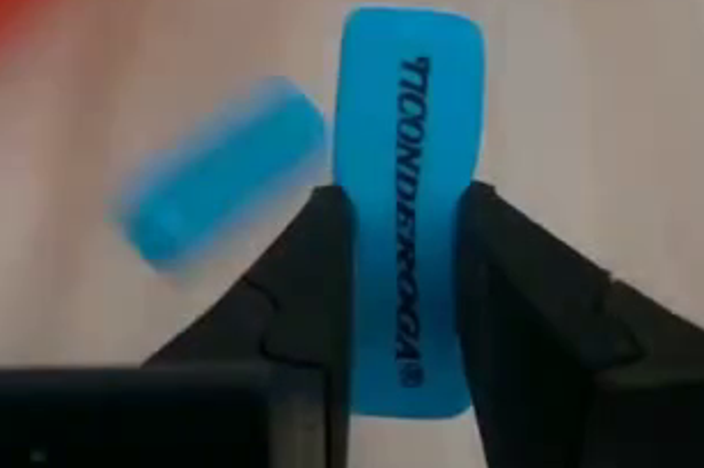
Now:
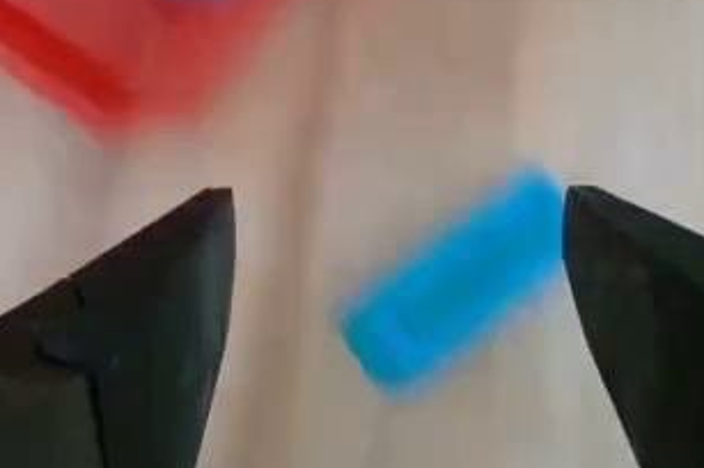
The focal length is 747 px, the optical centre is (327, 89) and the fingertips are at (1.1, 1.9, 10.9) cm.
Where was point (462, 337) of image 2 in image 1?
[225, 213]
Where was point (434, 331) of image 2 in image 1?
[202, 210]
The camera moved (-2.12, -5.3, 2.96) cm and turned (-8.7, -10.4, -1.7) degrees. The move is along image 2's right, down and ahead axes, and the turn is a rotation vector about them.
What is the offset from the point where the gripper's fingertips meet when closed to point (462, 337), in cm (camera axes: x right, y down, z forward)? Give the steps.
Same point in image 1: (225, 213)
Lens distortion: small
With the camera's turn undone = (225, 213) rotated by (8.7, 10.4, 1.7) degrees = (360, 97)
Disparity in y = 97 - 337 = -240 px
Pixels from centre = 97 - 89 = 8 px
Depth = (focal length × move down - pixels from centre × move ahead) / disparity = (747 × (-5.3) - 8 × 2.96) / (-240) = (-3959.1 - 23.68) / (-240) = -3982.78 / (-240) = 16.6 cm
Right of the camera = (x - centre x) × depth / focal length = (462 - 327) × 16.6 / 747 = 3.0 cm
Down from the camera = (y - centre y) × depth / focal length = (337 - 89) × 16.6 / 747 = 5.5 cm
From the fingertips = (right, down, depth) - fingertips = (3.0, 5.5, 16.6) - (1.1, 1.9, 10.9) = (1.9, 3.6, 5.7) cm
Would closing now pinch that exact spot? no
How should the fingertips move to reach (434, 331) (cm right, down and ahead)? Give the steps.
Same point in image 1: (202, 210)
Lens distortion: small
With the camera's turn undone = (202, 210) rotated by (8.7, 10.4, 1.7) degrees = (338, 93)
Disparity in y = 93 - 331 = -238 px
Pixels from centre = 93 - 89 = 4 px
Depth = (focal length × move down - pixels from centre × move ahead) / disparity = (747 × (-5.3) - 4 × 2.96) / (-238) = (-3959.1 - 11.84) / (-238) = -3970.94 / (-238) = 16.7 cm
Right of the camera = (x - centre x) × depth / focal length = (434 - 327) × 16.7 / 747 = 2.4 cm
Down from the camera = (y - centre y) × depth / focal length = (331 - 89) × 16.7 / 747 = 5.4 cm
From the fingertips = (right, down, depth) - fingertips = (2.4, 5.4, 16.7) - (1.1, 1.9, 10.9) = (1.3, 3.5, 5.8) cm
Would closing now pinch that exact spot? no
